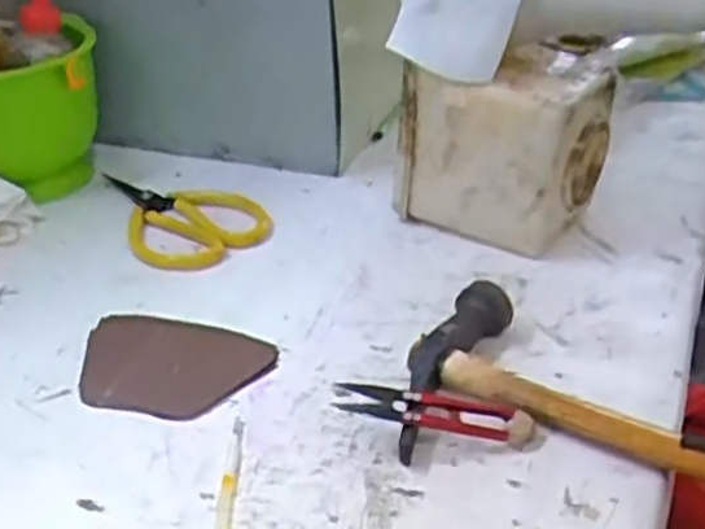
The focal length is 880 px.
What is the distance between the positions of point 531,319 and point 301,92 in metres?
0.301

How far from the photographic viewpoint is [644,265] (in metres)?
0.593

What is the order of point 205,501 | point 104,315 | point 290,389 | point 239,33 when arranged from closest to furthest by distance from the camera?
point 205,501
point 290,389
point 104,315
point 239,33

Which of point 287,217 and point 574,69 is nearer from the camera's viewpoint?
point 574,69

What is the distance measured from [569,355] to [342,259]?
0.171 m

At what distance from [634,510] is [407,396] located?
122 mm

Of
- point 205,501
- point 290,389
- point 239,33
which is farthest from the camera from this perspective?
point 239,33

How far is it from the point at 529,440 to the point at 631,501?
5.8 cm

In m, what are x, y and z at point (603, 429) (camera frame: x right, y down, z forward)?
(0.126, 0.083, 0.446)

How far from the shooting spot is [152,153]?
771mm

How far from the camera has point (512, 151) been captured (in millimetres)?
588

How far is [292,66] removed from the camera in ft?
2.341

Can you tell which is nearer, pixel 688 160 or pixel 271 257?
pixel 271 257

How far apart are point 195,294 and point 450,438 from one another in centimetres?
20.2

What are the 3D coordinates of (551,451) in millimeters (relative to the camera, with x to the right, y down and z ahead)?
(101, 96, 452)

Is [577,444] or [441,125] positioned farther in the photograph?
[441,125]

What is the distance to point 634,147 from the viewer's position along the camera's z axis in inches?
28.21

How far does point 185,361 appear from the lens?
1.726 feet

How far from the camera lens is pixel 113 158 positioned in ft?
2.514

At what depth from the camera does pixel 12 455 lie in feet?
1.540

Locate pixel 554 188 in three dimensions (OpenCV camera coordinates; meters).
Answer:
(0.126, -0.048, 0.555)

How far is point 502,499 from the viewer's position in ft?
1.402

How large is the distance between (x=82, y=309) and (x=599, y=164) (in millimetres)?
367
